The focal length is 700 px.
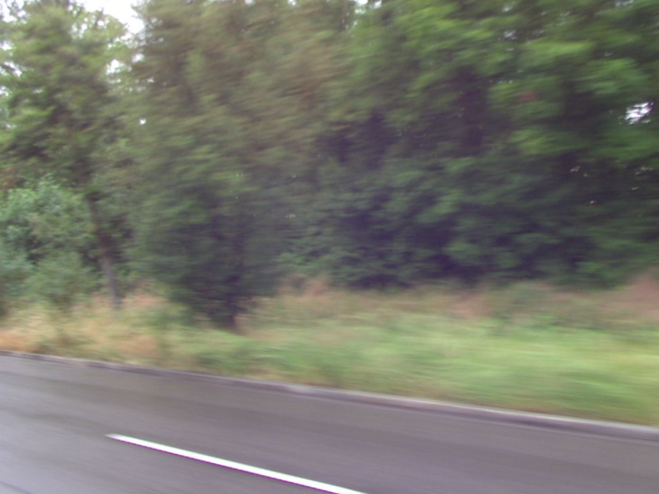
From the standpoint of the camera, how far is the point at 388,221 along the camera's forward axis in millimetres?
18222

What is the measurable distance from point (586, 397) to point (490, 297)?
9121 millimetres

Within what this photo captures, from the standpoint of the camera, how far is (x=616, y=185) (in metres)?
14.9

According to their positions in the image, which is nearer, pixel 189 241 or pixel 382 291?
pixel 189 241

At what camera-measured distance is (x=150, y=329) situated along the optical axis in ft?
38.1

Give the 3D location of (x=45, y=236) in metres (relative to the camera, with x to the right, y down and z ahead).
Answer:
(-11.29, -0.40, 27.67)

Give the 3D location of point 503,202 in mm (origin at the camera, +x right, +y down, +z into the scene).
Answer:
(3961, -971, 16027)

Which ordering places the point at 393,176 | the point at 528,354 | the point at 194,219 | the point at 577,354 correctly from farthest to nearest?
the point at 393,176 > the point at 194,219 > the point at 528,354 > the point at 577,354

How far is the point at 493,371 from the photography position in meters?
8.14

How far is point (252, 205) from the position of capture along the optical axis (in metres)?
10.9

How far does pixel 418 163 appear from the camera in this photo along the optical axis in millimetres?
17165

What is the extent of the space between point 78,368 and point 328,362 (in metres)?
5.87

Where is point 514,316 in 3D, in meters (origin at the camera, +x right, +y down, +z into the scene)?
(3.74, 1.37, 14.22)

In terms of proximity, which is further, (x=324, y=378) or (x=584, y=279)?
(x=584, y=279)

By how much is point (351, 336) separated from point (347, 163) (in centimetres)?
1001

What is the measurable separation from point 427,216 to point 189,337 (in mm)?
7405

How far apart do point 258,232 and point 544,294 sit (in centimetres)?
640

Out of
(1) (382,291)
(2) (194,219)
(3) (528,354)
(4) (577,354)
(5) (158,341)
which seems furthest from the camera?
(1) (382,291)

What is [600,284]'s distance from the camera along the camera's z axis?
15.5m

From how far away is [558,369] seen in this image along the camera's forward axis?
744cm

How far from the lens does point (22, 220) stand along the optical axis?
98.4 ft

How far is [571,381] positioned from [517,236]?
11269 millimetres

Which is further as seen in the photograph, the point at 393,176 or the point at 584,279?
the point at 393,176
